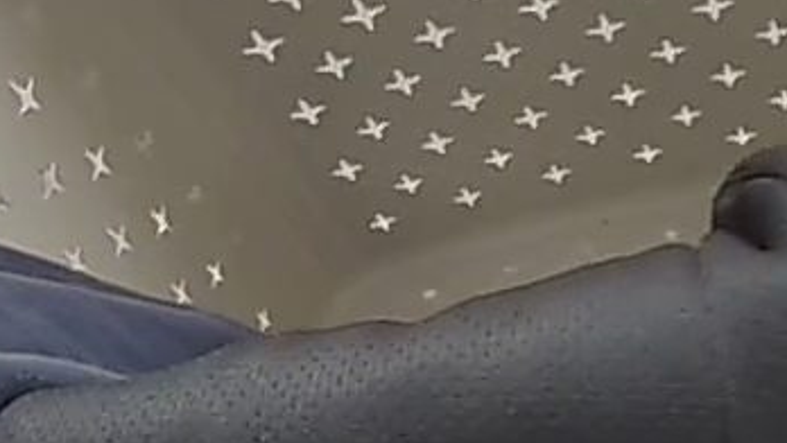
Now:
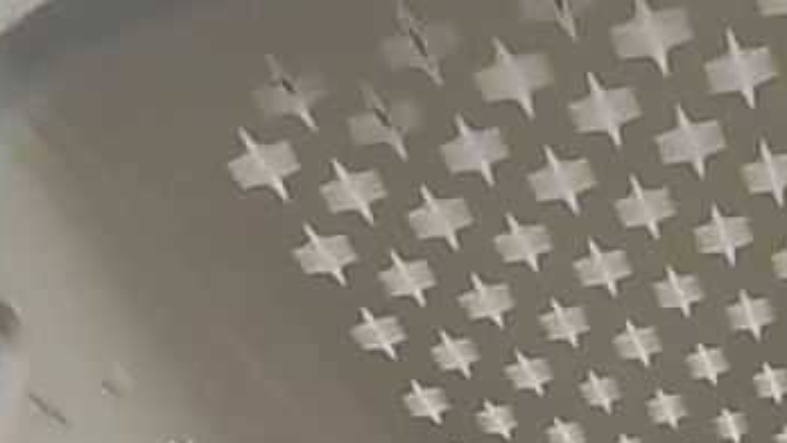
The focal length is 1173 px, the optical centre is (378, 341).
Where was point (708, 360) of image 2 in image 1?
[544, 9]
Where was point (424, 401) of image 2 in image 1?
[260, 45]
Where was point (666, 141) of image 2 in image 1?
out of view
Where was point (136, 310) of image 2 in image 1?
out of view
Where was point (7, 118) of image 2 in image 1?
out of view
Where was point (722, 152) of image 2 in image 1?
out of view
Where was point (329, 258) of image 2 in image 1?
out of view
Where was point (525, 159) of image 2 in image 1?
out of view
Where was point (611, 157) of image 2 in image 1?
out of view
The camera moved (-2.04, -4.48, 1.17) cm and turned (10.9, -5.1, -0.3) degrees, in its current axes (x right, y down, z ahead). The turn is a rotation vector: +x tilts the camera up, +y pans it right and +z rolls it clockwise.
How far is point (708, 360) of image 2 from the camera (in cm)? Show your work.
In image 1: (544, 9)
Lens distortion: too large to triangulate
Depth ≈ 40.3 cm
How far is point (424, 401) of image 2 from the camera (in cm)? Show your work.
In image 1: (260, 45)
Lens distortion: small
Corrected for the turn = (260, 45) rotated by (-10.9, 5.1, 0.3) degrees = (368, 275)
Disparity in y = 275 - 401 = -126 px
Pixels from centre = 275 - 341 = -66 px
Depth = (focal length * move down - pixels from centre * move ahead) / disparity = (1173 * (-4.48) - (-66) * 1.17) / (-126) = (-5255.04 - (-77.22)) / (-126) = -5177.82 / (-126) = 41.1 cm
